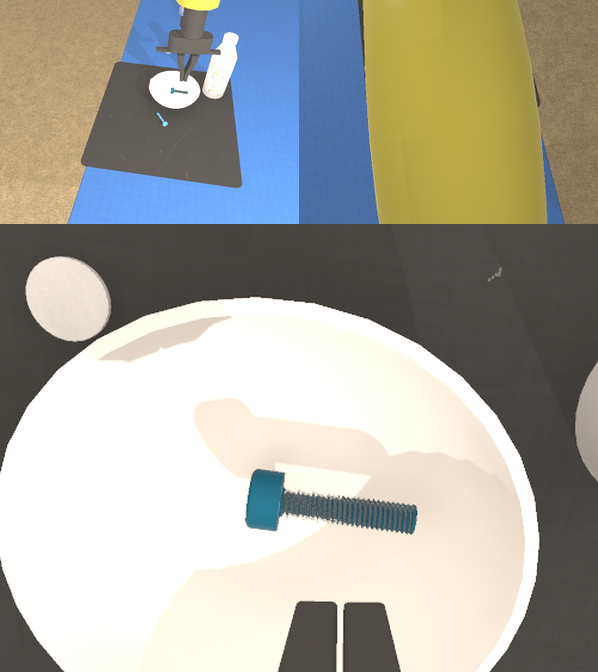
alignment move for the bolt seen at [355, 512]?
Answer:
0.4 cm to the right and 0.4 cm up
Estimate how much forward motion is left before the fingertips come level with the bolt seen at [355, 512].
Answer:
4.5 cm
